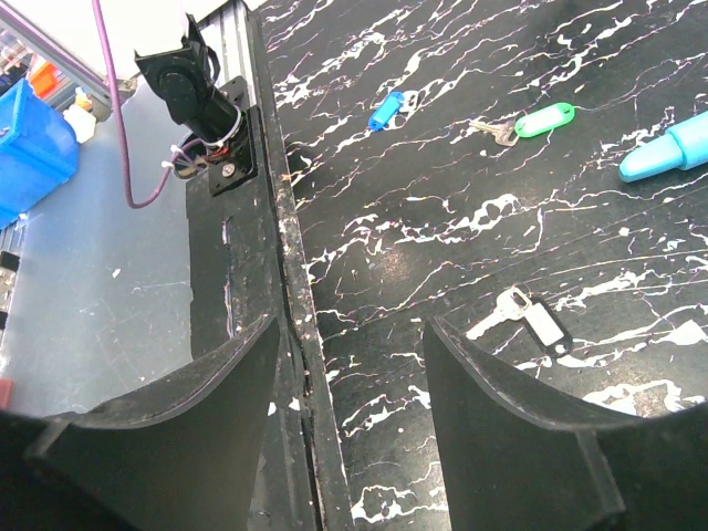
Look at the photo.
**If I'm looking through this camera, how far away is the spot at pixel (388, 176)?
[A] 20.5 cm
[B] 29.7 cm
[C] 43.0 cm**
C

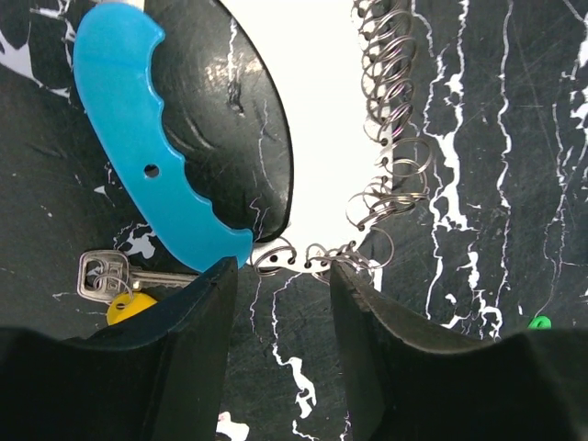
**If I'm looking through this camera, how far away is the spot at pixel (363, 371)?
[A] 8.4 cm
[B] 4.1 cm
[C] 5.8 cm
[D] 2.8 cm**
A

